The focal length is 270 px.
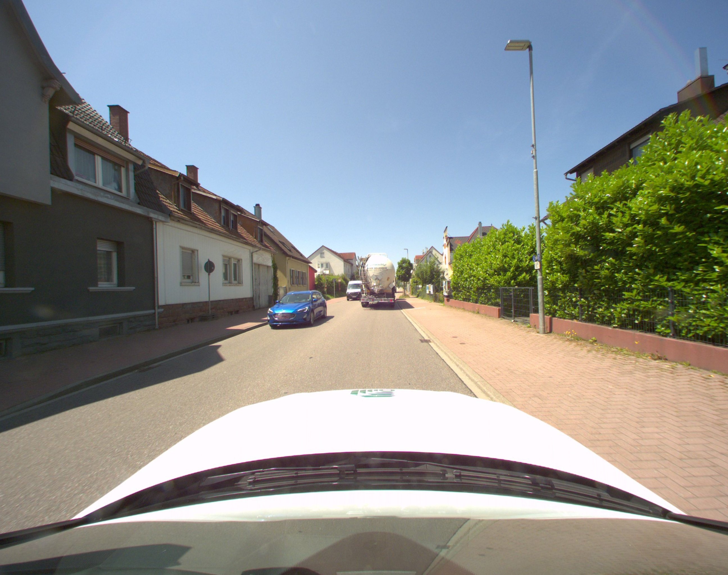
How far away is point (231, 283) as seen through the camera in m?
16.4

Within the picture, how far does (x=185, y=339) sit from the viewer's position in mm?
8551

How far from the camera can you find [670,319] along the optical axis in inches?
179

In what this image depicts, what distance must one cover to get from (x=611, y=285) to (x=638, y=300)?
1.81 ft

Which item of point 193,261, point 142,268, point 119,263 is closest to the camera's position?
point 119,263

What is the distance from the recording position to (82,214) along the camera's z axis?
7.95 metres

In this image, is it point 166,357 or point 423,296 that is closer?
point 166,357

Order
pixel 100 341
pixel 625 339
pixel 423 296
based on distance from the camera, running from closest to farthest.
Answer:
pixel 625 339 < pixel 100 341 < pixel 423 296

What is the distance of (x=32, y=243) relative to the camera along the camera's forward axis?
6.74 meters

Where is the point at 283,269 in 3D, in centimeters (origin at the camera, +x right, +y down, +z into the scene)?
(-835, -156, 2658)

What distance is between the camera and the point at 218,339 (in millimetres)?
8808

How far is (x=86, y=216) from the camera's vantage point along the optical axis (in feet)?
26.3

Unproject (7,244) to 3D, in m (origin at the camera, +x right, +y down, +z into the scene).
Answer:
(-8.57, -0.96, 6.45)

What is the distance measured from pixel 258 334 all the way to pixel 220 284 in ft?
23.0

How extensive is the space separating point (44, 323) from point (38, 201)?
9.85 feet

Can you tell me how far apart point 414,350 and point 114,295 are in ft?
31.8

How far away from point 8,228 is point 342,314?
39.5 feet

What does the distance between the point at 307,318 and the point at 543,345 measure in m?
8.31

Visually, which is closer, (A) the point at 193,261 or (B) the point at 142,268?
(B) the point at 142,268

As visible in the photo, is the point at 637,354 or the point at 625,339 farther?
the point at 625,339

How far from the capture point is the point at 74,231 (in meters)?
7.68

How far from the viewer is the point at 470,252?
606 inches

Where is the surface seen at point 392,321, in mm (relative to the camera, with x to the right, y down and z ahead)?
(1061, 1584, 12398)
